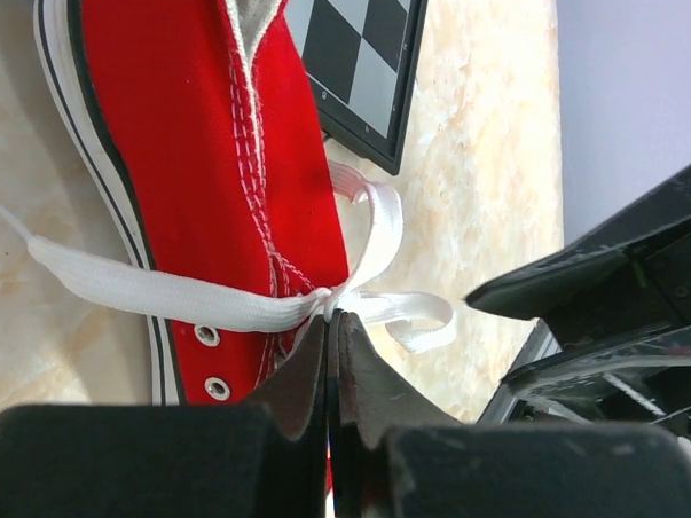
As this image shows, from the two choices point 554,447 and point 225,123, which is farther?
point 225,123

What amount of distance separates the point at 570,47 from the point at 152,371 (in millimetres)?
664

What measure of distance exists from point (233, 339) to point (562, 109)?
0.667 meters

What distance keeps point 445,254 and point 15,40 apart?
296mm

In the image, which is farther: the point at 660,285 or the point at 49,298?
the point at 660,285

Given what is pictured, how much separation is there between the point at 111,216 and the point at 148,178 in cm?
3.1

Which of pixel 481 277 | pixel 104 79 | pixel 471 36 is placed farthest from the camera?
pixel 481 277

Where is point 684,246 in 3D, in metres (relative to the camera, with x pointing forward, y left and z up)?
(0.210, -0.143, 0.005)

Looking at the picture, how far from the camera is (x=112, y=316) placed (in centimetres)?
16.5

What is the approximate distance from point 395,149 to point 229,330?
163 mm

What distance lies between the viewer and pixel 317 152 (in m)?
0.154

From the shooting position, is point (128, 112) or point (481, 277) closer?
point (128, 112)

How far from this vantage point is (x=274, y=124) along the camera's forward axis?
135mm

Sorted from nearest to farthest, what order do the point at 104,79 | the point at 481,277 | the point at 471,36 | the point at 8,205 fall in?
the point at 104,79, the point at 8,205, the point at 471,36, the point at 481,277

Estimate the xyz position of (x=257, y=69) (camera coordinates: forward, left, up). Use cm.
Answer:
(12.1, 2.2, 4.7)

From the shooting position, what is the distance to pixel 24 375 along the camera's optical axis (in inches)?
5.64

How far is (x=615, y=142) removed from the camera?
0.650 m

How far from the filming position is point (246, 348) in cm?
13.8

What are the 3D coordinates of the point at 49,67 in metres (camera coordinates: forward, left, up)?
(0.118, 0.072, 0.047)

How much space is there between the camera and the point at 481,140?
418 millimetres

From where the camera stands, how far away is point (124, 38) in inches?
4.29

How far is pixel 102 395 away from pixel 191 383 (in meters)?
0.041

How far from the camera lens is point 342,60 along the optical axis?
22.4 cm
